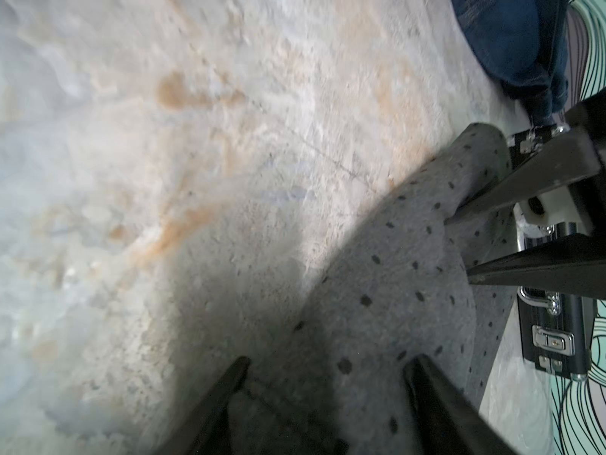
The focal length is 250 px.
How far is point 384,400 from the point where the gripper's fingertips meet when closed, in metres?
0.026

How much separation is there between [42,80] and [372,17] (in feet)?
0.559

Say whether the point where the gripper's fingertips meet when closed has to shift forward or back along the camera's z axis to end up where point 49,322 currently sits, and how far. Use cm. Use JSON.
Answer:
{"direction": "back", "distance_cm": 2.0}

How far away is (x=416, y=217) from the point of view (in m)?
0.136

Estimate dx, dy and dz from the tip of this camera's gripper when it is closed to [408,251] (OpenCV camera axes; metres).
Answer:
(0.043, -0.039, 0.026)

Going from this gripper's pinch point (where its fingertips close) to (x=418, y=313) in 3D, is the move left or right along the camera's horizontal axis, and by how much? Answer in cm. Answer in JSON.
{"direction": "right", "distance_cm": 3.9}

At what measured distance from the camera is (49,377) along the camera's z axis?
7.4 centimetres

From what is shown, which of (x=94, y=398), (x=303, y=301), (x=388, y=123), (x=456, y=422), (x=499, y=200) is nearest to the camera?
(x=456, y=422)

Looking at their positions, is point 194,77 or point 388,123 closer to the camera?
point 194,77

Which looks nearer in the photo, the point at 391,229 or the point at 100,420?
the point at 100,420

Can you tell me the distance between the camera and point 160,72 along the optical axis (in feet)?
0.303

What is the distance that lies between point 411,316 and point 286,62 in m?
0.119

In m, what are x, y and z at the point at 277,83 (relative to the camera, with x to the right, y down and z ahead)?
(-0.011, -0.061, 0.118)

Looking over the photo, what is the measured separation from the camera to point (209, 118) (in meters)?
0.101

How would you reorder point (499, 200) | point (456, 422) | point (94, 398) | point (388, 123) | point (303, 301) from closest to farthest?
1. point (456, 422)
2. point (94, 398)
3. point (303, 301)
4. point (499, 200)
5. point (388, 123)

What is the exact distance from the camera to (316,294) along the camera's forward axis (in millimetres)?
111

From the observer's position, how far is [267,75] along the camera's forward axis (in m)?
0.115

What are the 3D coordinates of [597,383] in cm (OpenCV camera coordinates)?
(56.6, 27.9, 44.3)

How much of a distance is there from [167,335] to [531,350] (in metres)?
0.455

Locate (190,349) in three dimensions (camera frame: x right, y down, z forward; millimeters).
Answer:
(-38, 39, 92)

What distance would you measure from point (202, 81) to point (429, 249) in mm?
123

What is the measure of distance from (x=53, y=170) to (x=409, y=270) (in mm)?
128

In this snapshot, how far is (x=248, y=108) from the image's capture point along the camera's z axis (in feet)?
0.358

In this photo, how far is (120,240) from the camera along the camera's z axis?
8.4 centimetres

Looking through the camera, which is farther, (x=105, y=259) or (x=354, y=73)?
(x=354, y=73)

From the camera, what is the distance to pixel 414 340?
93mm

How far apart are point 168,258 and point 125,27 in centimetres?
7.1
